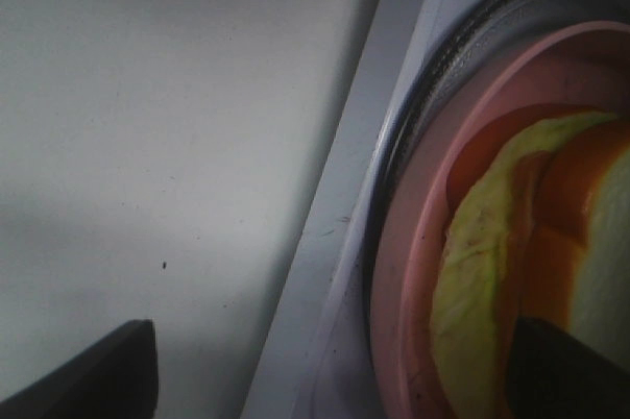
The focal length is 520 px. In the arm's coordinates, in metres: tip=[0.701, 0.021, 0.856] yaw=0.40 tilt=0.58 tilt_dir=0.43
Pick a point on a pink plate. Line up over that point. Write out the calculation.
Pink plate: at (402, 305)
Spot straight below the gripper: (178, 221)
Error right in the picture ≈ 0.043 m
Error up in the picture ≈ -0.012 m
Picture right, in the arm's axes = (cos(yaw), sin(yaw)) = (cos(0.40), sin(0.40)) = (0.921, 0.389)
Picture up, in the arm's axes = (-sin(yaw), cos(yaw)) = (-0.389, 0.921)
Move = error right × picture right + error up × picture up = 0.043 × (0.921, 0.389) + (-0.012) × (-0.389, 0.921) = (0.044, 0.006) m
Target = tip + move = (0.701, 0.021) + (0.044, 0.006) = (0.745, 0.027) m
Distance to move = √(0.044² + 0.006²) = 0.044 m
Lined up before moving (within 0.02 m)? 0.044 ≥ 0.02, so no
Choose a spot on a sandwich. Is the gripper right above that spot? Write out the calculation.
Sandwich: at (522, 263)
Spot straight below the gripper: (178, 221)
Error right in the picture ≈ 0.101 m
Error up in the picture ≈ -0.010 m
Picture right, in the arm's axes = (cos(yaw), sin(yaw)) = (cos(0.40), sin(0.40)) = (0.921, 0.389)
Picture up, in the arm's axes = (-sin(yaw), cos(yaw)) = (-0.389, 0.921)
Move = error right × picture right + error up × picture up = 0.101 × (0.921, 0.389) + (-0.010) × (-0.389, 0.921) = (0.097, 0.030) m
Target = tip + move = (0.701, 0.021) + (0.097, 0.030) = (0.798, 0.051) m
Distance to move = √(0.097² + 0.030²) = 0.102 m
Lined up (within 0.02 m)? 0.102 ≥ 0.02, so no
